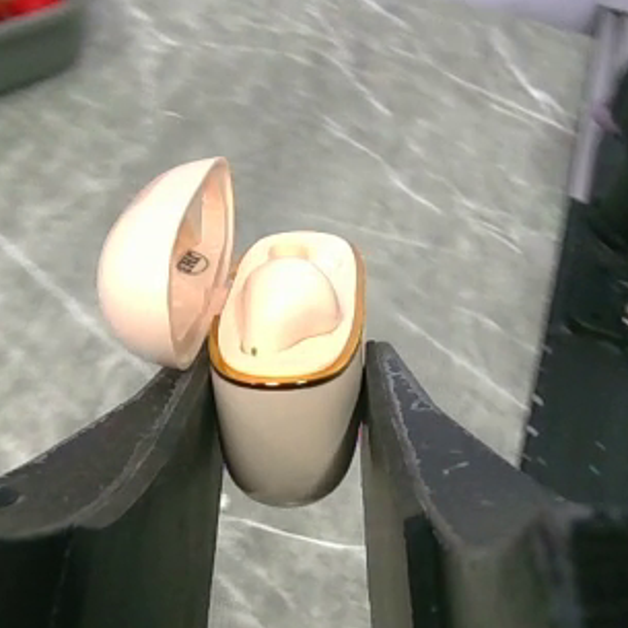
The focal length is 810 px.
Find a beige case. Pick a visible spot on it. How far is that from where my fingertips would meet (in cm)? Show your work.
Where the fingertips would meet: pixel (298, 356), depth: about 14.9 cm
Beige case: pixel (281, 318), depth: about 11.6 cm
Forward = object depth - fingertip depth = 11.6 - 14.9 = -3.3 cm
Right of the fingertips: about -0.1 cm
Down from the fingertips: about -0.9 cm
Straight-line distance = sqrt(forward^2 + right^2 + down^2) = sqrt((-3.3)^2 + (-0.1)^2 + (-0.9)^2) = 3.4 cm
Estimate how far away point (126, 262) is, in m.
0.113
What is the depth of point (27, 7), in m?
0.545
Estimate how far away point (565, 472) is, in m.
0.415
